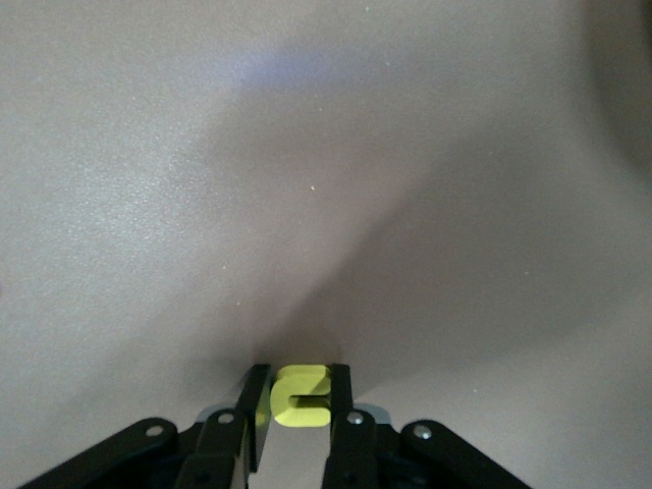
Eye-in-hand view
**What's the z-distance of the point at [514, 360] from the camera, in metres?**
0.165 m.

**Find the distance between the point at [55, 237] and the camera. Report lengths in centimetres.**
13.9 cm.

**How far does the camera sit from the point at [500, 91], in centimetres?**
14.1 cm.

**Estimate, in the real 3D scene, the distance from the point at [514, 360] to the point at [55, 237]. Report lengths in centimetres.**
18.5 cm.

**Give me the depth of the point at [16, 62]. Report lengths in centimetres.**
12.6 cm.

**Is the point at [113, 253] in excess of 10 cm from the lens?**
Yep.

